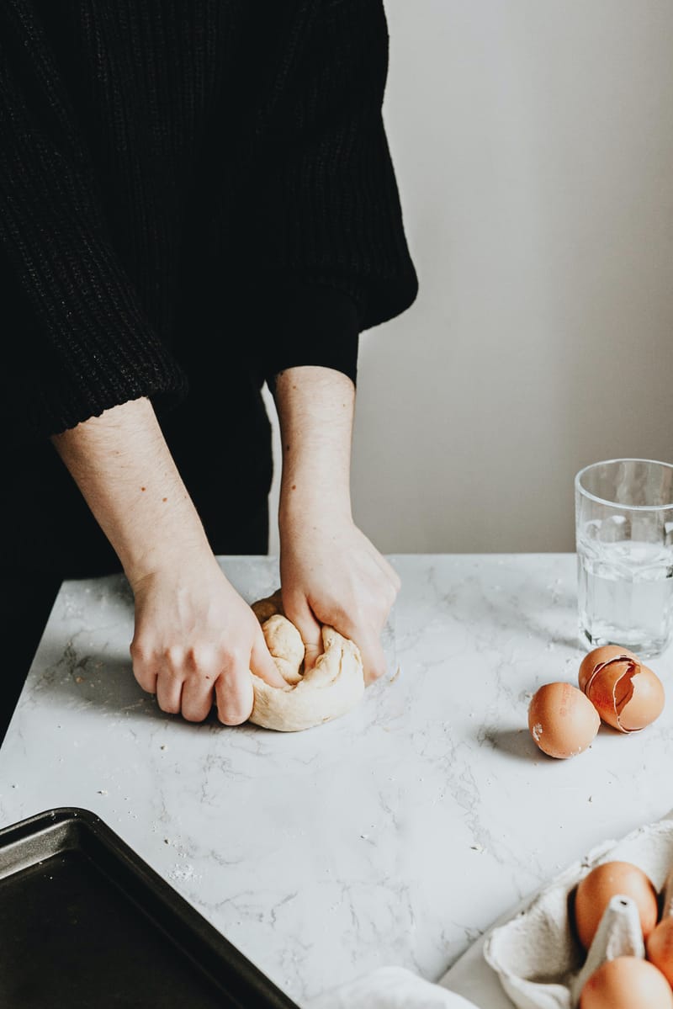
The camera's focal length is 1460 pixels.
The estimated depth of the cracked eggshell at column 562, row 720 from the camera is 36 inches.
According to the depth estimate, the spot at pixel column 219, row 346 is 47 inches from the camera.
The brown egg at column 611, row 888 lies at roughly 30 inches from the camera.
